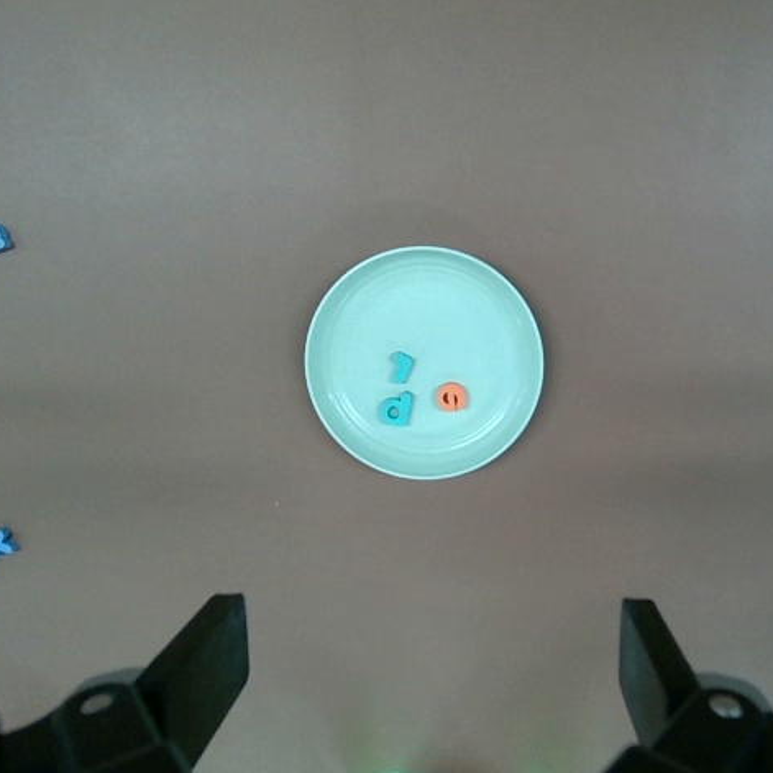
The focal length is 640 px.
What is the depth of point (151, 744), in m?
0.09
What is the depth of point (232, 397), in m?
0.56
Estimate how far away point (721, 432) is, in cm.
56.6
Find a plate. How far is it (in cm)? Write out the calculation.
Location: (424, 347)
Opposite edges: (304, 362), (542, 362)
Span in the image = 542 - 304 = 238 px
Physical span ≈ 19.8 cm
Depth = focal length × physical span / span in the image = 640 × 19.8 / 238 = 53.2 cm
